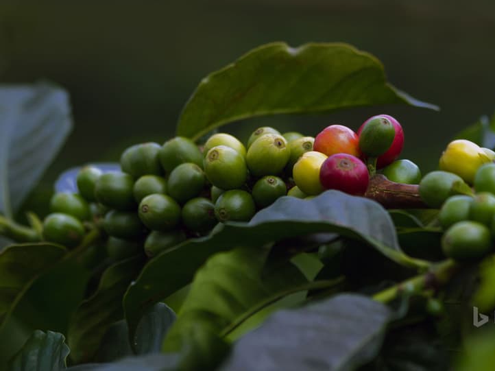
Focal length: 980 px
[request] Which sits in front relative to the camera, the ripe red berry at (395,142) or the green coffee cherry at (467,241)?
[reply] the green coffee cherry
[request] How wide is the ripe red berry at (395,142), so I know how far to open the claw? Answer in cm.
[reply] around 1.5 centimetres
[request] What's the depth of the green leaf at (261,234) in this frame? Answer in cm.
[reply] around 27.8 centimetres
[request] For a 3 centimetres opening, is the coffee cherry at (344,174) narrow enough? Return a boolean.
[reply] true
[request] Tell me the distance between the coffee cherry at (344,174) and the green coffee cherry at (467,241). Answer in cm.
[reply] around 5.0 centimetres
